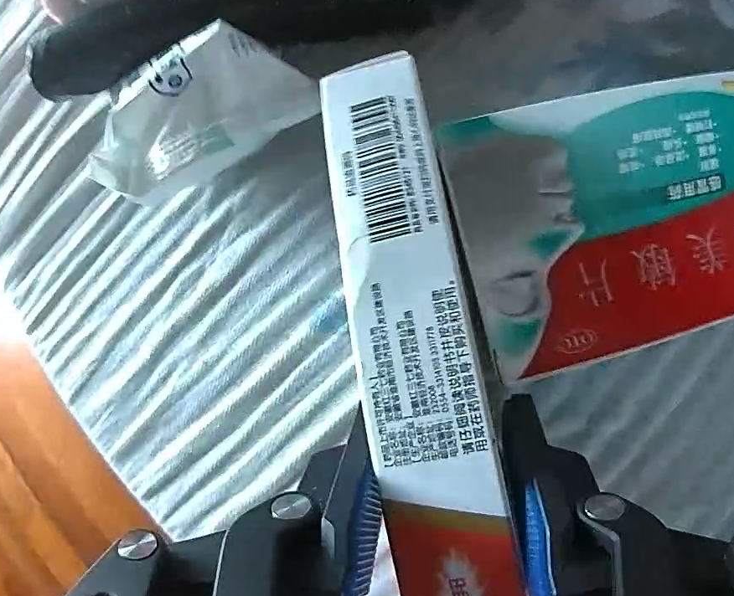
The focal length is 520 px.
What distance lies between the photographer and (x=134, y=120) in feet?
0.429

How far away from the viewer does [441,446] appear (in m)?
0.088

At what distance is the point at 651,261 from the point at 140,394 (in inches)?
6.02

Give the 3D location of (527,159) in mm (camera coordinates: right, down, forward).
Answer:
(40, -35, 121)

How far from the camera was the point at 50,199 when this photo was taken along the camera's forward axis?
187mm

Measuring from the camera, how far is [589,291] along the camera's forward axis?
110 mm

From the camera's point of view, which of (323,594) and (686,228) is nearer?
(323,594)

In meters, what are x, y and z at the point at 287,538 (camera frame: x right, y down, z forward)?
(-0.013, 0.036, 0.072)

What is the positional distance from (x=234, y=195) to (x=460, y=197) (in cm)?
7.7

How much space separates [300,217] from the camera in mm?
154

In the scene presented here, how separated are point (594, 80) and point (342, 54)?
0.087m

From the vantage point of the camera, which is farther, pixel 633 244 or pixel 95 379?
pixel 95 379

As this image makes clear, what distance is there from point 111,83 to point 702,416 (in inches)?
8.63

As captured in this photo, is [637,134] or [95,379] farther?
[95,379]

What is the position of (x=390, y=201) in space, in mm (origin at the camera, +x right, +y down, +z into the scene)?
(5, -19, 102)

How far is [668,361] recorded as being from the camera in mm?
119

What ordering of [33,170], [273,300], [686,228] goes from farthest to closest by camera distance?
1. [33,170]
2. [273,300]
3. [686,228]

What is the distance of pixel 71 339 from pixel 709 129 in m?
0.216

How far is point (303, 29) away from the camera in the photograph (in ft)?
0.506

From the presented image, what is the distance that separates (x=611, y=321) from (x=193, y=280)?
0.399 ft

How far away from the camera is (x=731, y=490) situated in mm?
106

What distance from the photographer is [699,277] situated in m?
0.104

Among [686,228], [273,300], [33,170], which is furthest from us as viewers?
[33,170]
